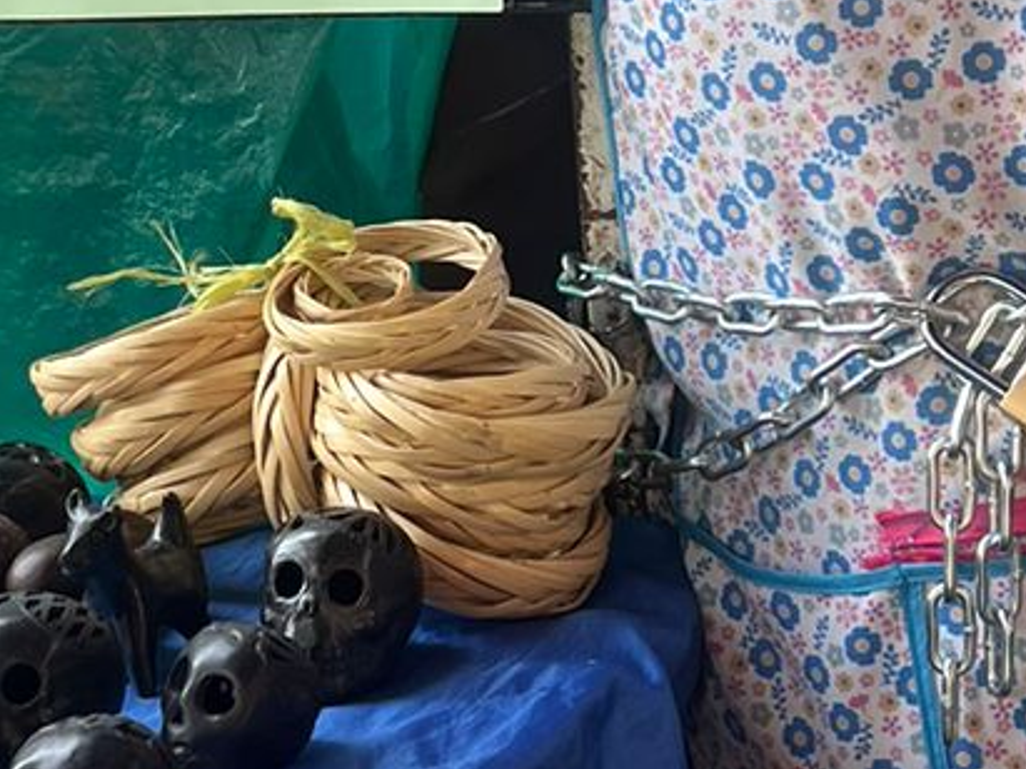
### Estimate the camera's range to the bundle of straw near [368, 408].
1.25 metres

